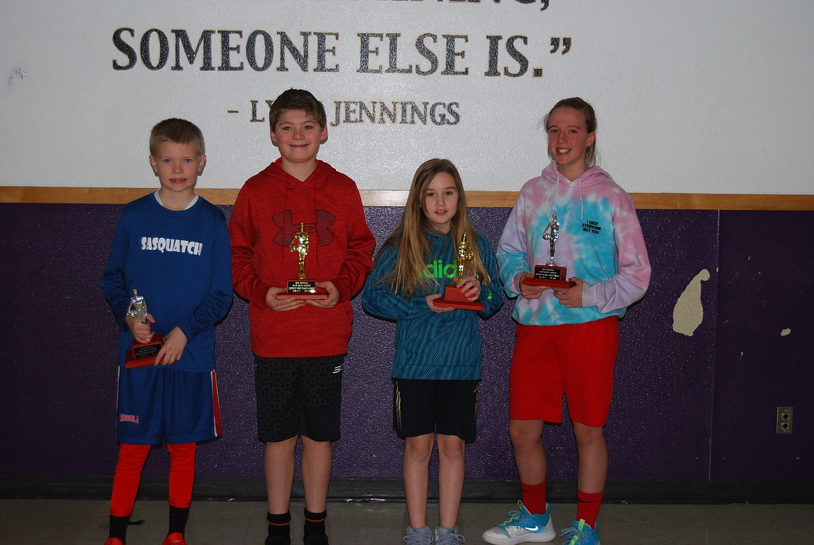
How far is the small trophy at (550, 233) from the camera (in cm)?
273.0
